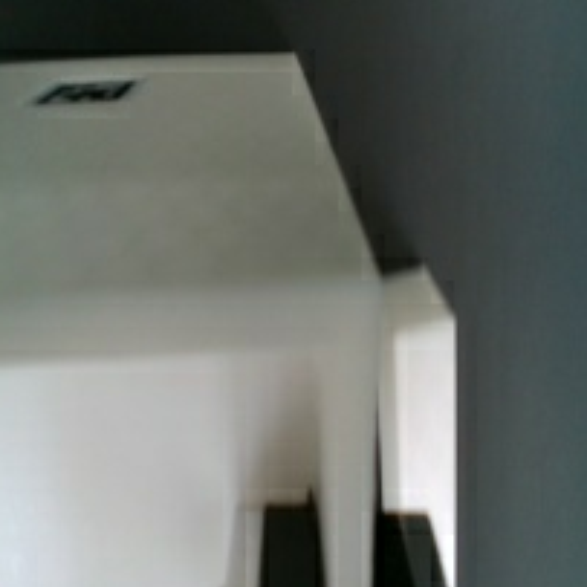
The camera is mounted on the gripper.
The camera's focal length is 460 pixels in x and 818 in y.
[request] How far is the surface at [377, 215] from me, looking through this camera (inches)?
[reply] The surface at [377, 215] sits about 6.8 in away.
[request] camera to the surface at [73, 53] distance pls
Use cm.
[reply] Its depth is about 15.5 cm.
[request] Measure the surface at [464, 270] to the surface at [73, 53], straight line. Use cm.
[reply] About 14.9 cm, straight-line.
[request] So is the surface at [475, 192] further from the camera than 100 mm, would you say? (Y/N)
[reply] Y.
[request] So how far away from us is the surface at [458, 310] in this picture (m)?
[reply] 0.184 m or so.
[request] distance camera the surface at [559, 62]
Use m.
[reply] Estimated at 0.166 m.
